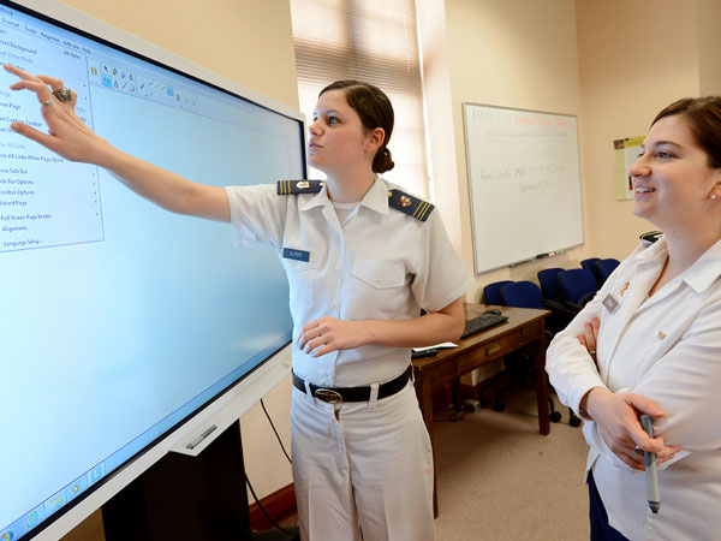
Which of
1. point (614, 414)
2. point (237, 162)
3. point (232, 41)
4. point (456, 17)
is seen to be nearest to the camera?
point (614, 414)

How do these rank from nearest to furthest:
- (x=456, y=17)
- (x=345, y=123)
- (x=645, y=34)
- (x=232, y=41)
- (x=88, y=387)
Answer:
(x=88, y=387)
(x=345, y=123)
(x=232, y=41)
(x=456, y=17)
(x=645, y=34)

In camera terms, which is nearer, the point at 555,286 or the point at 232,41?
the point at 232,41

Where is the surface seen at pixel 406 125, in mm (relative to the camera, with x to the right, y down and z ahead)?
(343, -1074, 3596)

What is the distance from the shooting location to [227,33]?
2.10m

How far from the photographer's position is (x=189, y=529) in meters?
1.20

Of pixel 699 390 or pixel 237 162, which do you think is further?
pixel 237 162

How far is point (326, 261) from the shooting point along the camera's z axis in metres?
1.25

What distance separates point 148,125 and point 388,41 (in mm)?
2901

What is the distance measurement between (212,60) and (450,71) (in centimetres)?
197

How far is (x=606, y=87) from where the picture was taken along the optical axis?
15.5 ft

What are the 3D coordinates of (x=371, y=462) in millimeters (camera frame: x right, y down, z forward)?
(30, 499, 1262)

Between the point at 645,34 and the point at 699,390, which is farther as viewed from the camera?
the point at 645,34

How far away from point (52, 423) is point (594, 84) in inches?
211

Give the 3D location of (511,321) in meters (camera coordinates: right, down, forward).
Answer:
(0.92, 0.31, 2.95)

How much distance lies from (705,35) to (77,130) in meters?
5.37

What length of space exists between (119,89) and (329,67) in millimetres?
2458

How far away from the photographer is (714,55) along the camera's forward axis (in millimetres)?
4492

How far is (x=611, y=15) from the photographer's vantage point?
15.2 ft

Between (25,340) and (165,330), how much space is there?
13.6 inches

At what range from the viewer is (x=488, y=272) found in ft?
12.4

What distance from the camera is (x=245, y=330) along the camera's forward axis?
4.63 ft

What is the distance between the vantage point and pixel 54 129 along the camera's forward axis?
2.40 ft
